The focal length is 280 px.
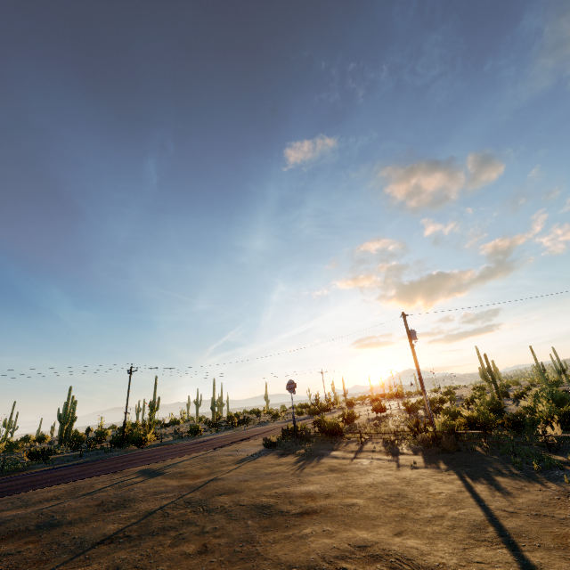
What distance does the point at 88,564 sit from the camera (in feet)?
23.8

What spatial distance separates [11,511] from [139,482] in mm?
4777

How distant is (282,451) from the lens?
1938cm

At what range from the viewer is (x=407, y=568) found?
5.77m

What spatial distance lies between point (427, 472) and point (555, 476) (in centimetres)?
416

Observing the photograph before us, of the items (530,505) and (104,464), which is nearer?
(530,505)

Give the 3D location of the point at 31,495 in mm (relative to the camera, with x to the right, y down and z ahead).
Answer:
(-12211, 10151, 13734)

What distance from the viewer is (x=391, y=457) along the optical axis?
49.6 ft

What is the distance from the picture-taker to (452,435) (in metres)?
15.8

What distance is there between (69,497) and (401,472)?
1487cm

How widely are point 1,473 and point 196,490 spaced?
20.4 metres

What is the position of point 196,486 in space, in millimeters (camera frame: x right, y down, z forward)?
(-3969, 9036, 12766)

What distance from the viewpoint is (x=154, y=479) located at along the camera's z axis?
48.3 ft

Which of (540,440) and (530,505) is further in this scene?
(540,440)

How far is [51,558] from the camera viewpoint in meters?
7.71

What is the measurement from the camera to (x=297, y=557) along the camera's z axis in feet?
21.3

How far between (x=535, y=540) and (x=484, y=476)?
204 inches

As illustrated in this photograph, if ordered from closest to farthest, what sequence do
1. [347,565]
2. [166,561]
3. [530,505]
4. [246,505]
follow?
[347,565], [166,561], [530,505], [246,505]

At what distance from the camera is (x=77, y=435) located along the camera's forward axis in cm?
4078

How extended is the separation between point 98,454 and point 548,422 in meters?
35.6

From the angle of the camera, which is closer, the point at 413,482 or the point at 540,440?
the point at 413,482

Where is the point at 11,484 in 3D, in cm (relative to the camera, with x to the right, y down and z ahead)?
(-1572, 1148, 1636)

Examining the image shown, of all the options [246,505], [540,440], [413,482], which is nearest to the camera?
[246,505]
